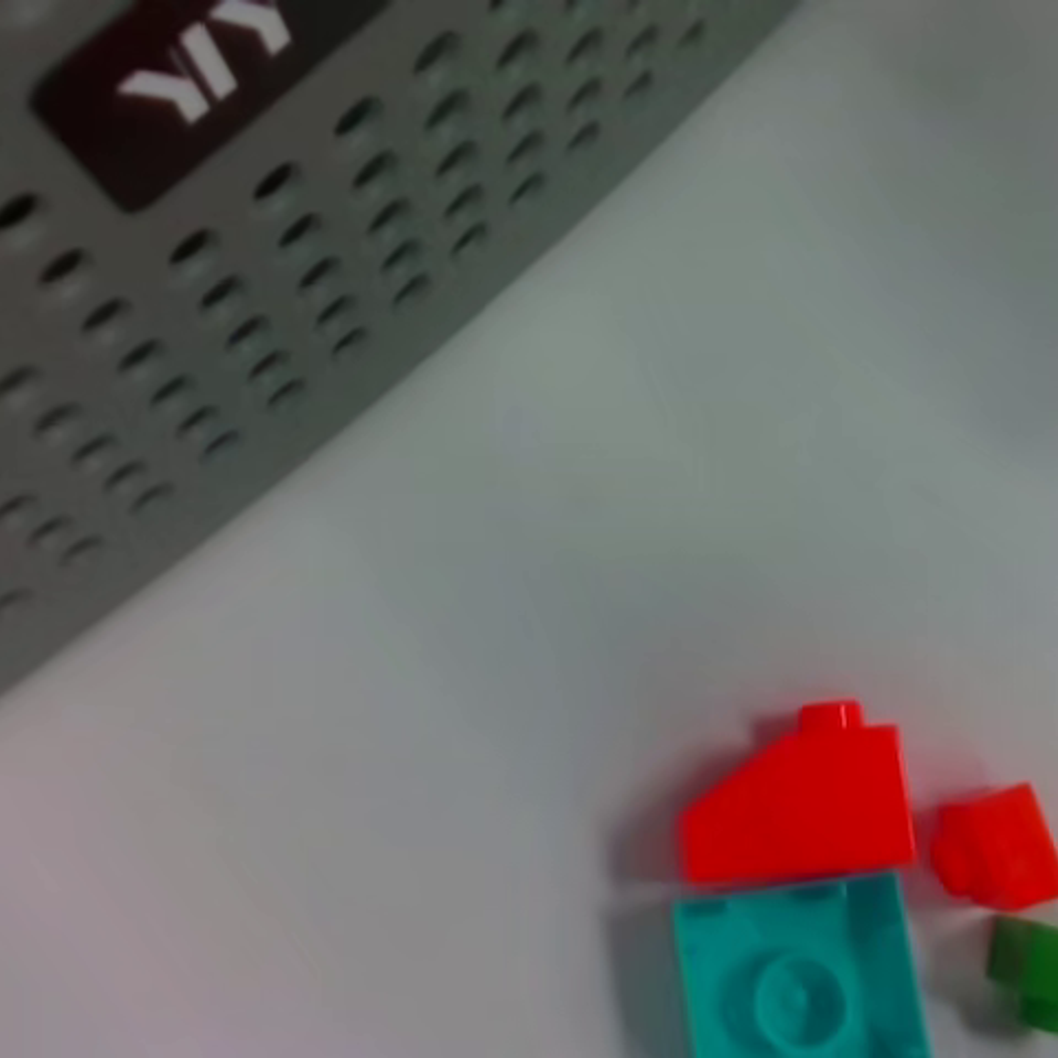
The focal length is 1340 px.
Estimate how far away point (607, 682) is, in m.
0.201
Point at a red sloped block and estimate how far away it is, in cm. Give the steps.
Location: (818, 805)
Edges: (688, 808), (904, 779)
Size in the image = √((904 - 688)² + (808 - 779)²) = 218 px
True size ≈ 3.0 cm
Depth = focal length · true size / size in the image = 1340 · 3.0 / 218 = 18.4 cm
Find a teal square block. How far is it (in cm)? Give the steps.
Location: (799, 970)
Edges: (687, 994), (912, 963)
Size in the image = √((912 - 687)² + (994 - 963)²) = 227 px
True size ≈ 3.1 cm
Depth = focal length · true size / size in the image = 1340 · 3.1 / 227 = 18.3 cm
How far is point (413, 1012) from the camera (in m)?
0.191
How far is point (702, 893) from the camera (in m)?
0.194
